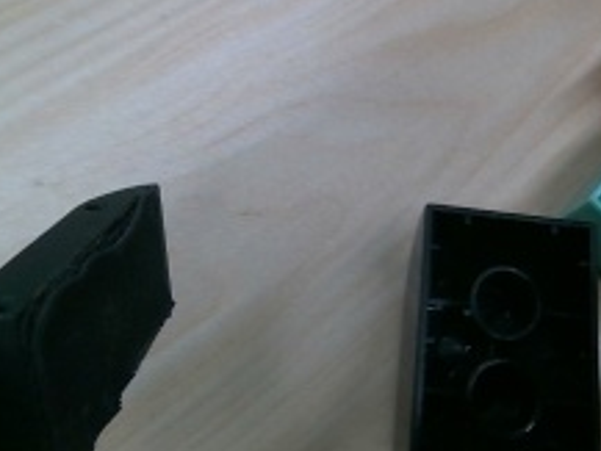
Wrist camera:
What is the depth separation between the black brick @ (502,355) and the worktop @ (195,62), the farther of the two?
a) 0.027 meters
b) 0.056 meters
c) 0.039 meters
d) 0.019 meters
c
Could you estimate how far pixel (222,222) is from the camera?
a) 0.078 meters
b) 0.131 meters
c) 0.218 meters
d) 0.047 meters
b
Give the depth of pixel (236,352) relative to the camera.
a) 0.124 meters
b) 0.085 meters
a
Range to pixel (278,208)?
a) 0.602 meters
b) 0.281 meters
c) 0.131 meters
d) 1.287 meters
c
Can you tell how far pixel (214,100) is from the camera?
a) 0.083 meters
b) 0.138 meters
b
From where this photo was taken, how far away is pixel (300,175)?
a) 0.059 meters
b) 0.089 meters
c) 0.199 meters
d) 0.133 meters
d
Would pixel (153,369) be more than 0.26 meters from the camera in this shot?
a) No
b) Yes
a
